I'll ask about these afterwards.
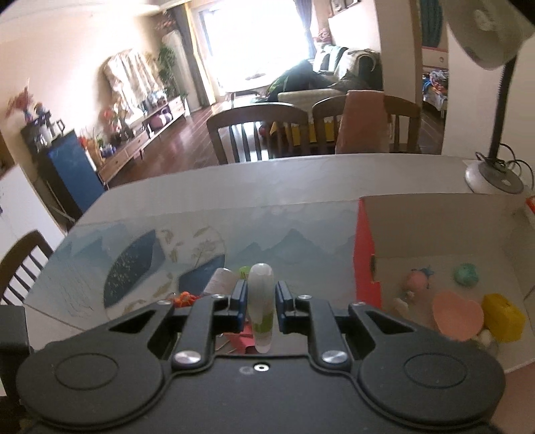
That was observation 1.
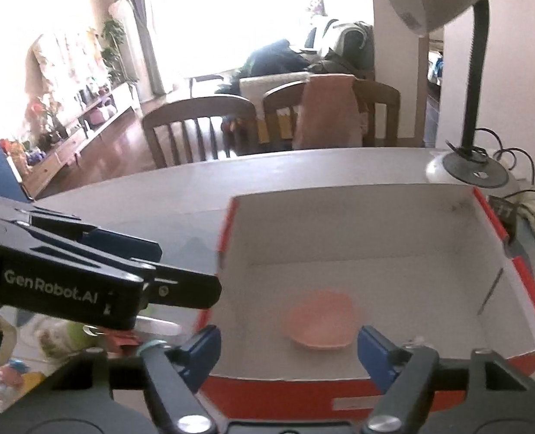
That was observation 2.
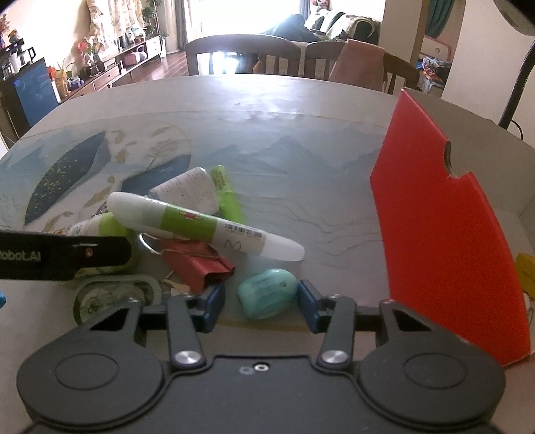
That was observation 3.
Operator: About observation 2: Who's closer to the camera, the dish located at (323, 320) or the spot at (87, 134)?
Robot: dish located at (323, 320)
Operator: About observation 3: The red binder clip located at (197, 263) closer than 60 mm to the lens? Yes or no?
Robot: no
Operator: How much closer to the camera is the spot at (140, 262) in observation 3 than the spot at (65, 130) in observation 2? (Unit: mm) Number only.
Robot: 2637
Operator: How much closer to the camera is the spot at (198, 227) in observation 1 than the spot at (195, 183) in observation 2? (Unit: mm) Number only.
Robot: 160
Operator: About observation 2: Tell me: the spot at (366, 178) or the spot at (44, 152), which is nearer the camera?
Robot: spot at (366, 178)
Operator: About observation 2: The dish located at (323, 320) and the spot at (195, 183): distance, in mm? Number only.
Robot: 402
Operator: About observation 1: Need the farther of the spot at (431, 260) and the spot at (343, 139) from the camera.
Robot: spot at (343, 139)
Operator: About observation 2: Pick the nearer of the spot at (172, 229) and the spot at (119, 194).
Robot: spot at (172, 229)
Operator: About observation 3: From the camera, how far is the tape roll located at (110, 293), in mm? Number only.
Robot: 145
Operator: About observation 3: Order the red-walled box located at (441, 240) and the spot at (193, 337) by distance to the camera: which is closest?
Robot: spot at (193, 337)
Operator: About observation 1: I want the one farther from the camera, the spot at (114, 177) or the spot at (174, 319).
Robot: spot at (114, 177)
